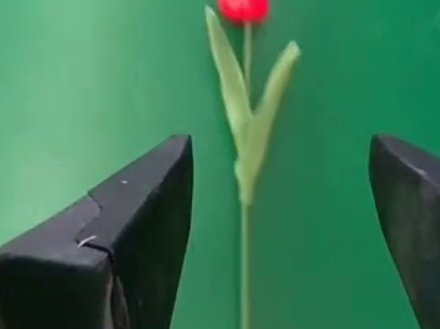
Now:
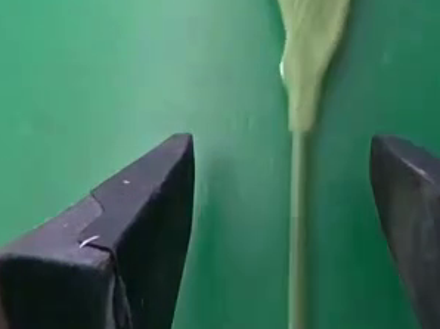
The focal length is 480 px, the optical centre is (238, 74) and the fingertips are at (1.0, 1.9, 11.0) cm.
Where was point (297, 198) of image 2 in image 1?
[245, 241]
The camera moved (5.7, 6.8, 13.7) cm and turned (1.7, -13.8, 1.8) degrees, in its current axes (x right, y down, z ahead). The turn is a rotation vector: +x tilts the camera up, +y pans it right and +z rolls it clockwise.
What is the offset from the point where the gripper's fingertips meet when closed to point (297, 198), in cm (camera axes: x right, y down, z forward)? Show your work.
In image 1: (245, 241)
Lens distortion: small
With the camera's turn undone = (245, 241) rotated by (-1.7, 13.8, -1.8) degrees = (370, 261)
Shift in x = 370 − 297 = 73 px
Pixels from centre = 370 − 238 = 132 px
Depth = (focal length × move right − pixels from centre × move ahead) ÷ shift = (480 × 5.7 − 132 × 13.7) ÷ 73 = (2736 − 1808.4) ÷ 73 = 927.6 ÷ 73 = 12.7 cm
Right of the camera = (x − centre x) × depth ÷ focal length = (297 − 238) × 12.7 ÷ 480 = 1.6 cm
Down from the camera = (y − centre y) × depth ÷ focal length = (198 − 74) × 12.7 ÷ 480 = 3.3 cm
Offset = (right, down, depth) − fingertips = (1.6, 3.3, 12.7) − (1.0, 1.9, 11.0) = (0.6, 1.4, 1.7) cm
Between the fingers? no
